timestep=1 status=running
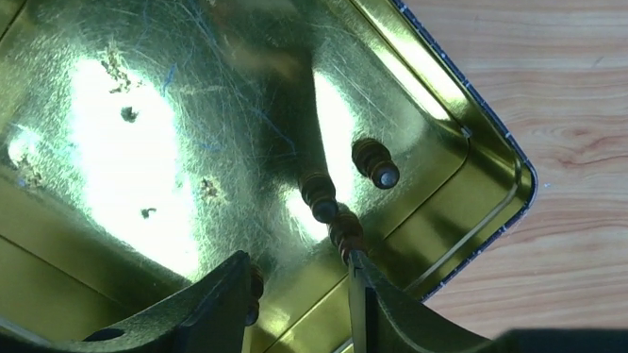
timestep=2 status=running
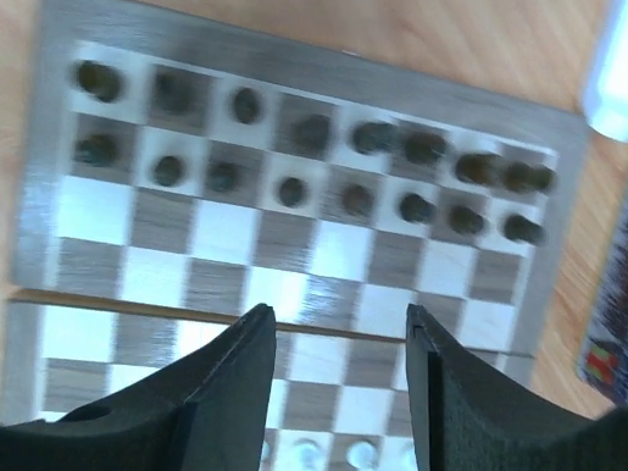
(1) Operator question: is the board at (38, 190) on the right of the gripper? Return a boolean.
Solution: False
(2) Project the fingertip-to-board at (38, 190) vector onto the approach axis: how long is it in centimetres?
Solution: 9.8 cm.
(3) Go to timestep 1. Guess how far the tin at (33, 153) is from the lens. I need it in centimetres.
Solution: 16.1 cm.
